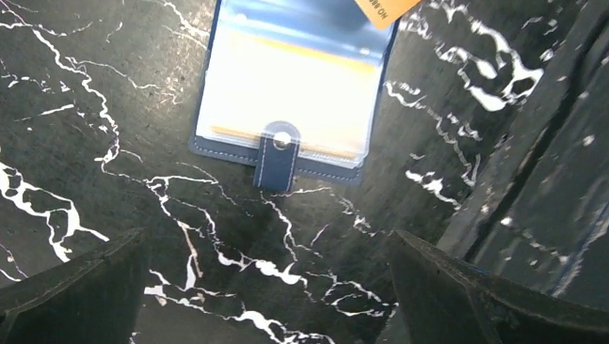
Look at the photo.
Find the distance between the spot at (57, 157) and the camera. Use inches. 8.5 inches.
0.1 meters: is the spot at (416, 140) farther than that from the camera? Yes.
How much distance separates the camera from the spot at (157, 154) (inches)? 9.0 inches.
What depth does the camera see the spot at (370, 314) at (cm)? 26.6 centimeters.
